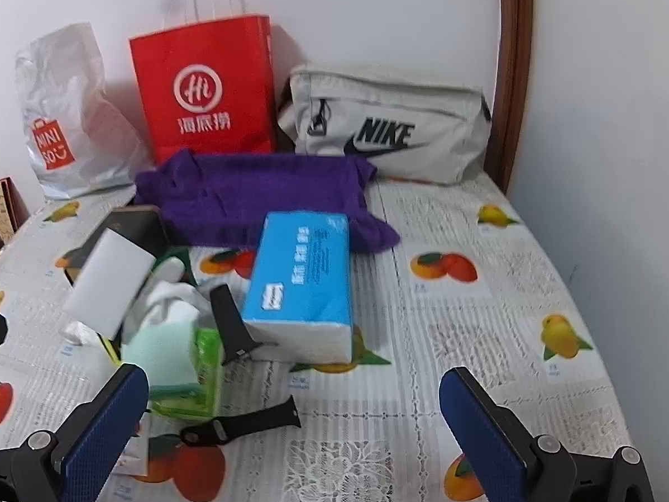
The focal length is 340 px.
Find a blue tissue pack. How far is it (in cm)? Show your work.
Location: (297, 306)
Opposite edges: (249, 287), (349, 287)
Size in the image = 349 - 249 = 100 px
True size ≈ 8.4 cm
Distance from the camera = focal length * true size / size in the image = 340 * 8.4 / 100 = 28.6 cm
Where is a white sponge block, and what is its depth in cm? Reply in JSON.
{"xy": [118, 265], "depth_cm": 25.9}
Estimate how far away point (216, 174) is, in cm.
56.9
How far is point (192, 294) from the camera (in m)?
0.286
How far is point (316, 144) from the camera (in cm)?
54.3
